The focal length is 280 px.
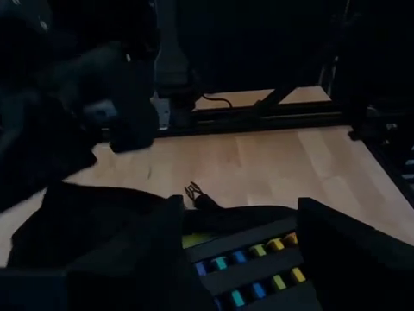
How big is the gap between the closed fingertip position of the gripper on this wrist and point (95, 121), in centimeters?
11.3

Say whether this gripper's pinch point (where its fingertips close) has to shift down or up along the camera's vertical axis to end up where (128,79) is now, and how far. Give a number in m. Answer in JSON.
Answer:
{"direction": "up", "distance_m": 0.065}

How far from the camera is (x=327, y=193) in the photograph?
1.517ft

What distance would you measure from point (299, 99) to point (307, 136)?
138mm

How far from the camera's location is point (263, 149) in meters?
0.563

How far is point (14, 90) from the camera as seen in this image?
7.24 inches

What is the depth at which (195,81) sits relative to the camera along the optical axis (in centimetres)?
54.4

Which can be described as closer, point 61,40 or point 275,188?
point 61,40

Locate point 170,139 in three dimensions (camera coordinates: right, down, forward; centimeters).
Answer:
(-7.8, -3.4, 60.8)

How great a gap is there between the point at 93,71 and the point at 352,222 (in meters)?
0.147

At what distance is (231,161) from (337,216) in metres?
0.456

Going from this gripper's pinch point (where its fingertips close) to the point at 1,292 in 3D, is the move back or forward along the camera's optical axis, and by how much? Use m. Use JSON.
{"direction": "back", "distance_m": 0.074}

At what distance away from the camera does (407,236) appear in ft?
1.285

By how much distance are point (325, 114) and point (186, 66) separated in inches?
12.80

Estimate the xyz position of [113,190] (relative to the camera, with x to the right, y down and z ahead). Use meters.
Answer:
(-0.164, 0.061, 0.487)

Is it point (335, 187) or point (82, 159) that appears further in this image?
point (335, 187)

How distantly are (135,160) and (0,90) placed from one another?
378 mm

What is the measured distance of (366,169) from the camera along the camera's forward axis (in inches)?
19.61

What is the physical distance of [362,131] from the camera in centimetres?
56.8

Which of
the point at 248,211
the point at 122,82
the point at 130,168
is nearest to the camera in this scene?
the point at 122,82

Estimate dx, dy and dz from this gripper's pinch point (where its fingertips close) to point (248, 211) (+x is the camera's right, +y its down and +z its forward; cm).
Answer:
(5.2, 6.2, 30.4)

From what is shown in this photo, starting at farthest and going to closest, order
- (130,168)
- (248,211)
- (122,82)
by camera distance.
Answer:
(130,168) → (248,211) → (122,82)

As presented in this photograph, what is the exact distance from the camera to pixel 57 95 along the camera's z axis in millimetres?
167

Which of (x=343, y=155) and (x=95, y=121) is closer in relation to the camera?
(x=95, y=121)

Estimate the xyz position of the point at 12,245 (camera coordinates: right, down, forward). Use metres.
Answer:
(-0.296, 0.137, 0.419)

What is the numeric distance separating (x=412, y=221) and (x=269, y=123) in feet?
1.011

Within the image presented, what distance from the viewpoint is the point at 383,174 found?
48.6 cm
